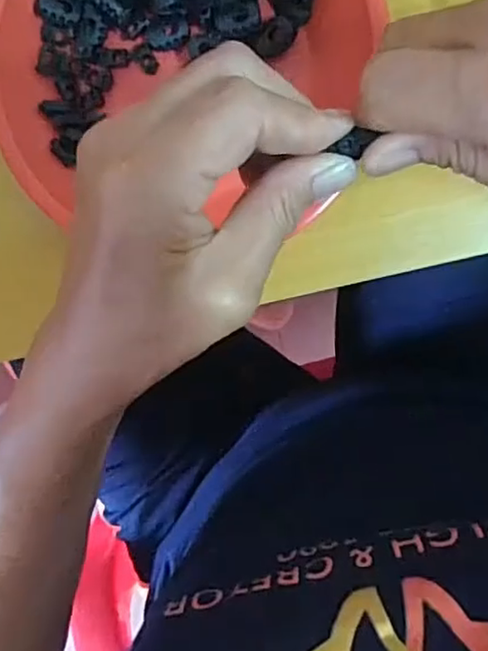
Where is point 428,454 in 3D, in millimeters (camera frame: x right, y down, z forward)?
(104, 72, 359)

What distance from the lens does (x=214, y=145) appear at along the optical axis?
0.560 ft

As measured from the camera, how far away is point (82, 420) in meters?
0.224

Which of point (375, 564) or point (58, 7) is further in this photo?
point (58, 7)

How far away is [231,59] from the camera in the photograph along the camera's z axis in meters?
0.187

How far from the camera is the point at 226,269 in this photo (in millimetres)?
195

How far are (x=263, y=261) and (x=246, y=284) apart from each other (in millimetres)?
10

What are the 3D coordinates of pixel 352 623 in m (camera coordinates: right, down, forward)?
(0.035, 0.096, 0.209)

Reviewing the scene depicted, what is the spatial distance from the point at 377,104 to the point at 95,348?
0.120m

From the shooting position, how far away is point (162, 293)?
0.187 meters

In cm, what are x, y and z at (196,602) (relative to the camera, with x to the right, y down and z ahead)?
(-1.9, 10.6, 24.6)

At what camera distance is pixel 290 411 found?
44.3 cm

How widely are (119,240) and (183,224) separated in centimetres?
2.0

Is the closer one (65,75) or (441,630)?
(441,630)

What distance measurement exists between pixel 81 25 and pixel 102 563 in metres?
0.365

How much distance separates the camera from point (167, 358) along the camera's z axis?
0.206 meters

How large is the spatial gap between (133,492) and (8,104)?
28.5 centimetres

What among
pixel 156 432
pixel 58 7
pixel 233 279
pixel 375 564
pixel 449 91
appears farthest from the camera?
pixel 156 432

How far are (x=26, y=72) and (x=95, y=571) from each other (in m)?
0.342

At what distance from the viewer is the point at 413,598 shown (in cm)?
21.3

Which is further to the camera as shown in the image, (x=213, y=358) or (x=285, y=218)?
(x=213, y=358)

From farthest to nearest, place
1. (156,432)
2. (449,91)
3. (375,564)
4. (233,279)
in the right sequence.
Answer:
(156,432)
(375,564)
(233,279)
(449,91)

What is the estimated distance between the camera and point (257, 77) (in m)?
0.186
